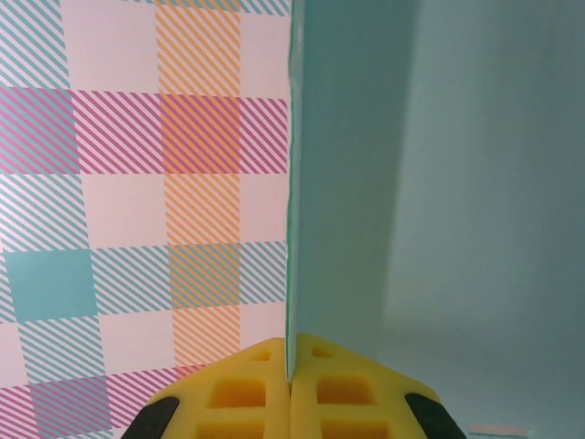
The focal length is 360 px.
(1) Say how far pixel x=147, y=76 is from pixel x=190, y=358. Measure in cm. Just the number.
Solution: 35.7
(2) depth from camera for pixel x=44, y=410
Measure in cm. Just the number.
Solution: 45.9
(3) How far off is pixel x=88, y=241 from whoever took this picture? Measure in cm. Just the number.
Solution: 41.4
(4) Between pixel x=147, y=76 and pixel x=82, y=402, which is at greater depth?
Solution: pixel x=82, y=402
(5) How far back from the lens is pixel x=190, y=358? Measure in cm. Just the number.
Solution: 48.4
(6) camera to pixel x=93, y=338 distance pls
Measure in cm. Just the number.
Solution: 44.7
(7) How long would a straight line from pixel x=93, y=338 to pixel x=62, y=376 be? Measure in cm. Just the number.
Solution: 6.5
